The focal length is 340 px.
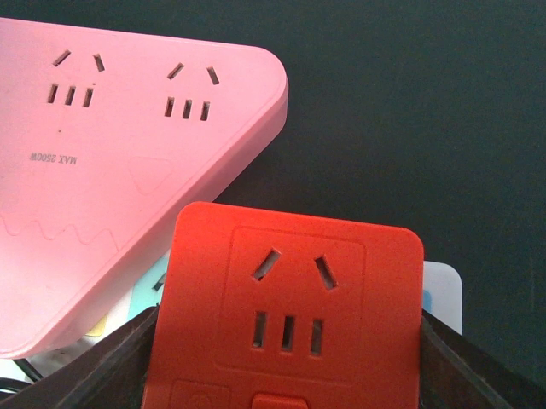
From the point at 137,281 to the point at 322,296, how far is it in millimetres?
79

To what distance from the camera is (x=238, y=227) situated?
0.271ft

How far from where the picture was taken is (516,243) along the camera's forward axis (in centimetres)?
16.6

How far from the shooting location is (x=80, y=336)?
114 mm

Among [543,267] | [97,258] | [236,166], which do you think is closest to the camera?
[97,258]

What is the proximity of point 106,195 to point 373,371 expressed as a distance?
0.300ft

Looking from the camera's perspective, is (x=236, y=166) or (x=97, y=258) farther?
(x=236, y=166)

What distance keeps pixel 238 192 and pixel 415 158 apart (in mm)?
95

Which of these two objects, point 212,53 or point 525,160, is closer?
point 212,53

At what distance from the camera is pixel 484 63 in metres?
0.189

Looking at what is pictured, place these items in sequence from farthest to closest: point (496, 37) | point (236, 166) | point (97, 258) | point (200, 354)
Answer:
point (496, 37) → point (236, 166) → point (97, 258) → point (200, 354)

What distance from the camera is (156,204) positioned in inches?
4.16

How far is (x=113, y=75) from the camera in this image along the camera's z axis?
115 millimetres

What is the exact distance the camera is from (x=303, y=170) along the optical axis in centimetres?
17.3

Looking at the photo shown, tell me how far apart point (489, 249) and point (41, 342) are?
0.191 m

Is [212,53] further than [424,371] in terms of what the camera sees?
Yes

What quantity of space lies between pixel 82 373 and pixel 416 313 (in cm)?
7.3

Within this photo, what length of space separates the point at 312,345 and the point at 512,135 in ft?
0.570

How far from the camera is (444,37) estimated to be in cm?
19.3

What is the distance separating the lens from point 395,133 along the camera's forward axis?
17.9 cm

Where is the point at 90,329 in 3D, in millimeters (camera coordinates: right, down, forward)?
(-64, 44, 118)

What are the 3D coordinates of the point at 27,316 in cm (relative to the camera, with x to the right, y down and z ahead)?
(-7.1, 3.3, 9.7)

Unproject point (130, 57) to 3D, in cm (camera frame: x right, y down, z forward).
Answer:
(-4.9, -5.2, 11.7)
